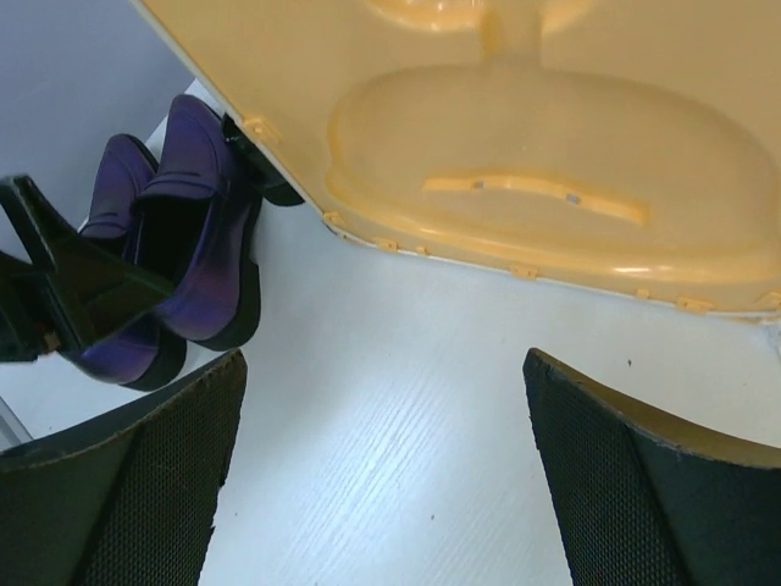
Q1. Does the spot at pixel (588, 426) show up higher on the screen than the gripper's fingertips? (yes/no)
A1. no

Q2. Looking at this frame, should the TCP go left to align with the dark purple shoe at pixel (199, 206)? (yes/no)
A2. yes

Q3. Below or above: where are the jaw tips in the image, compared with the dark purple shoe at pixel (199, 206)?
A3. below

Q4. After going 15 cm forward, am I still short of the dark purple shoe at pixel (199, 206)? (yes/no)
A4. yes

